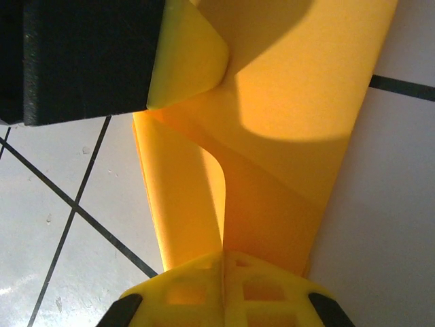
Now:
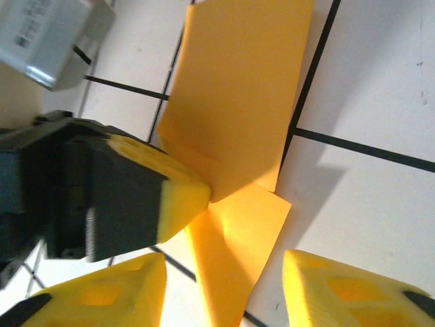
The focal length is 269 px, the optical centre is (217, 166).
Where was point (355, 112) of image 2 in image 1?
out of view
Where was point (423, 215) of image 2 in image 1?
out of view
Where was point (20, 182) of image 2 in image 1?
out of view
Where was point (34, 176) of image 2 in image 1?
out of view
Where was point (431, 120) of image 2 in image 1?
out of view
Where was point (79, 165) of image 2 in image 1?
out of view
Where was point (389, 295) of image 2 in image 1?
on the gripper
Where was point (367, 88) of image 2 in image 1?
out of view
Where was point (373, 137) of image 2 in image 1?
out of view
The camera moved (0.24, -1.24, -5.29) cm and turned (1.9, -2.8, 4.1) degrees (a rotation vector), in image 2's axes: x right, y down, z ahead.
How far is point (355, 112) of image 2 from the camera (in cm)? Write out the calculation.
Match in image 1: out of view, so can't triangulate
Depth by eye ≈ 12.5 cm
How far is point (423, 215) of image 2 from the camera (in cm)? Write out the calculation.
Match in image 1: out of view, so can't triangulate
Depth by eye ≈ 10.8 cm
